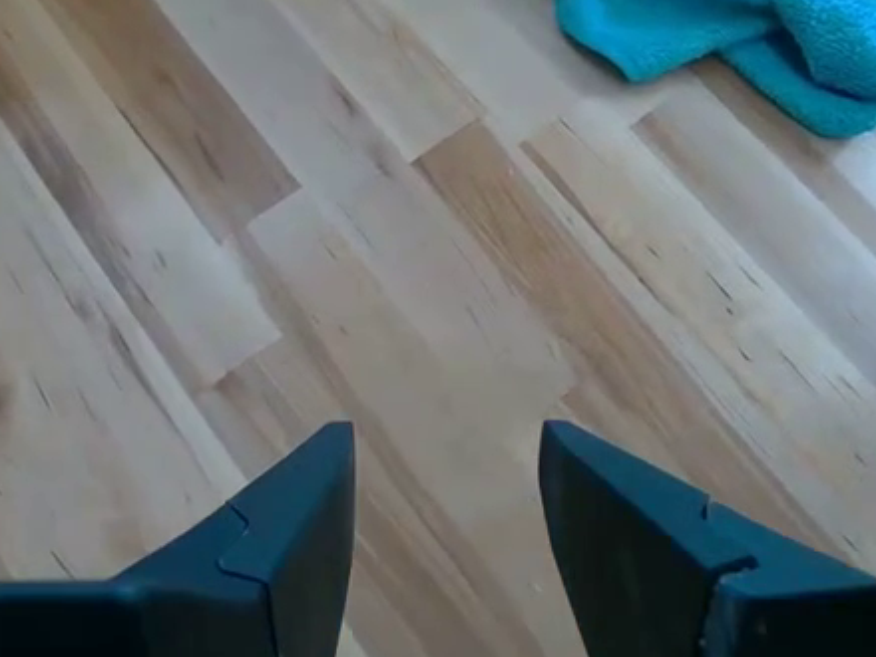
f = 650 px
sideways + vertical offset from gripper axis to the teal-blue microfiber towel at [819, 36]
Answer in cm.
Right 17.0 centimetres; up 8.0 centimetres
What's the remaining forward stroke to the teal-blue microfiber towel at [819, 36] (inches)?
8.1 inches
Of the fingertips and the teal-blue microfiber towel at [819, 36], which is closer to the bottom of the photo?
The fingertips
